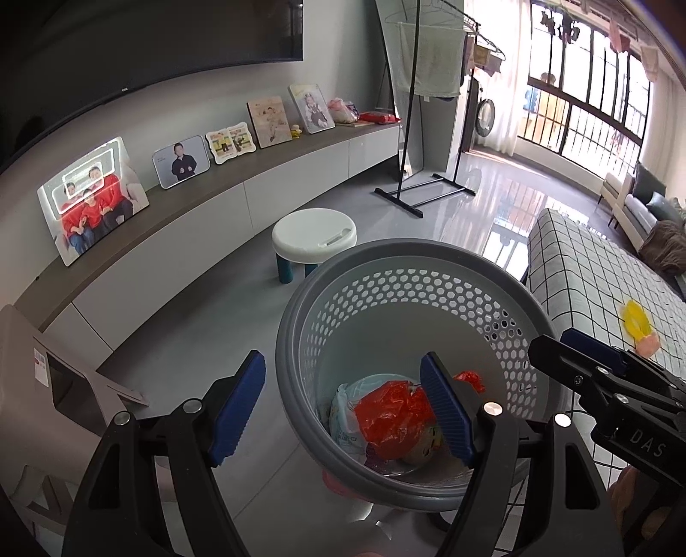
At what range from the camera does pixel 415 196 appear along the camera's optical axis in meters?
1.394

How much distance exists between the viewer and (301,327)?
0.214 meters

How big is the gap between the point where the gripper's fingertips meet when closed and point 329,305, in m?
0.138

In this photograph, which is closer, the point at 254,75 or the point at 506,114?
the point at 254,75

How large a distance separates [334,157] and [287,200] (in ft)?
0.908

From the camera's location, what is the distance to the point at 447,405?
0.272 ft

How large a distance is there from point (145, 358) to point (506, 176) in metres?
2.812

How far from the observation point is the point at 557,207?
1.644m

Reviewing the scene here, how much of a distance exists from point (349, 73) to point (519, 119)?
2.396 m

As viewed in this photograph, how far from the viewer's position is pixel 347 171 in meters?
1.038

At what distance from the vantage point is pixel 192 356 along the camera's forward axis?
2.196 ft

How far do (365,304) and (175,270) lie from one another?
50.5cm

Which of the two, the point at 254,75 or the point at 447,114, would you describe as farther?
the point at 447,114

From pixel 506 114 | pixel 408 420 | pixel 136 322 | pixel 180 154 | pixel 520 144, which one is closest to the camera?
pixel 408 420

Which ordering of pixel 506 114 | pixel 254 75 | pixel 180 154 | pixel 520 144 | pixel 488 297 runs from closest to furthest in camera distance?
1. pixel 488 297
2. pixel 180 154
3. pixel 254 75
4. pixel 506 114
5. pixel 520 144

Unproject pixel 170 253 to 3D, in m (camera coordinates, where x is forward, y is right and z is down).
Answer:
(0.524, -0.409, -0.079)

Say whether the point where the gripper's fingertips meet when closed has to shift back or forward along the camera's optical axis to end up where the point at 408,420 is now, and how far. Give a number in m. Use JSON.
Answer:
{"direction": "forward", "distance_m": 0.111}

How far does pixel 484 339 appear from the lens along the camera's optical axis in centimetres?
29.5

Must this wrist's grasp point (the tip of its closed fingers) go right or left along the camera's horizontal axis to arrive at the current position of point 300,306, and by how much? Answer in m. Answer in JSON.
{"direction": "left", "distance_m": 0.035}

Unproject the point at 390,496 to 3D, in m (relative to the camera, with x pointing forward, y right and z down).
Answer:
(0.113, 0.027, 0.120)

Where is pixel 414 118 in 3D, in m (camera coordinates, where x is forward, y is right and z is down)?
(1.493, 0.493, -1.159)

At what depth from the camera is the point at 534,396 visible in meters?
0.186

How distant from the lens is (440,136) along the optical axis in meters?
1.554

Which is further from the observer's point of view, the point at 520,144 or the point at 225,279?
the point at 520,144

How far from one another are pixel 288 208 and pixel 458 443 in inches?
34.10

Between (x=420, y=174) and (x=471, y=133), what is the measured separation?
123.6 cm

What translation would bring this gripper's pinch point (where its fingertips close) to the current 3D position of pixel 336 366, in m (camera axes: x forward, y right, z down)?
(0.188, -0.008, 0.065)
